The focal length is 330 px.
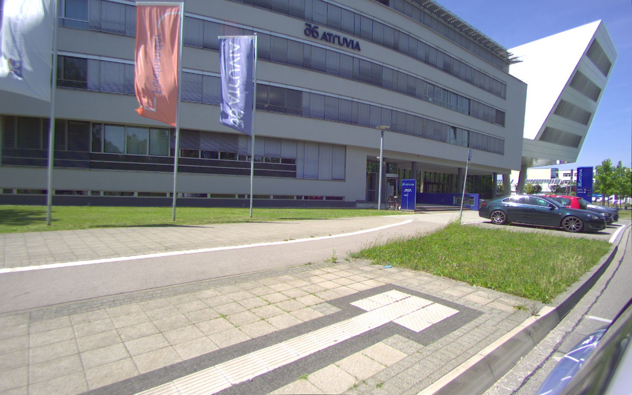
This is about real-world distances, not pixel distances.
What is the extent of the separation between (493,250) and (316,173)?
56.4 ft

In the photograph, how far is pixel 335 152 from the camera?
25044 mm

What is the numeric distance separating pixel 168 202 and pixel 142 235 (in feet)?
44.2

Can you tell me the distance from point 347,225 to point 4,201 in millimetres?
19105

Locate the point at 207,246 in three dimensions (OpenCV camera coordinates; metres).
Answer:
(-2.15, 1.04, 6.76)

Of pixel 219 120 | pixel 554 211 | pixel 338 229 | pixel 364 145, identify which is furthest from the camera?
pixel 364 145

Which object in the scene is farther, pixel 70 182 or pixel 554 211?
pixel 70 182

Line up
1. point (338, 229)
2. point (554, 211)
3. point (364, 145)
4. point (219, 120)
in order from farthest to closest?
1. point (364, 145)
2. point (554, 211)
3. point (219, 120)
4. point (338, 229)

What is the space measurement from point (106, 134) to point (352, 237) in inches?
695

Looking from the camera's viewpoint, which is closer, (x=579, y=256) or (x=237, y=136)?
(x=579, y=256)

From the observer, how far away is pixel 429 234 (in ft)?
29.4

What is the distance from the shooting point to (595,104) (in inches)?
2130

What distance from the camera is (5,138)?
1790cm

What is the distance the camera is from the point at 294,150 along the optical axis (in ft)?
76.8

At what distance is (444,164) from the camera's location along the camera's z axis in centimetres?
3396

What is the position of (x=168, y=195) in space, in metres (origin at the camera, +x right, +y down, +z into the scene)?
(-8.85, 0.08, 20.23)

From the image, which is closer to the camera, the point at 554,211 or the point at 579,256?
the point at 579,256

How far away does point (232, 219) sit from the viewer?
11.9 m

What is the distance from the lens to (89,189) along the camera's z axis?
18926 mm

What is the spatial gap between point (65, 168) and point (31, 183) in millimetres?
1805

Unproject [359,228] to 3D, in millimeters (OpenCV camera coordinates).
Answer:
(1611, 1111, 10898)

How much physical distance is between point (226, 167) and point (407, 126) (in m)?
15.9

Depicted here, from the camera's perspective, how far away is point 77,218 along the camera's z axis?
10.4 meters
